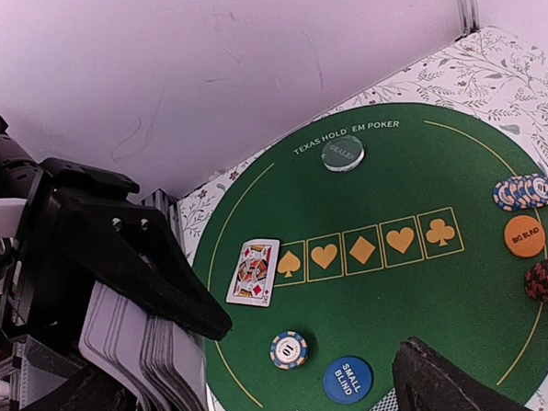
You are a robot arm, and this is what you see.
Question: As a shutter curtain closes across the frame starting from the left, which is hidden last, the card at 253,280 or the orange disc?
Answer: The orange disc.

Question: Suppose the image is mirrored so that its top and bottom trade places. Is the orange disc then on the left or right side?
Answer: Right.

Question: Which direction should the orange disc be pushed, away from the camera or toward the camera, so it ends up the same distance from the lens as the card at 253,280?
Answer: Away from the camera.

Question: Suppose the card at 253,280 and the orange disc traded spots. Would the card at 253,280 then be farther from the camera than the orange disc?
Answer: No.

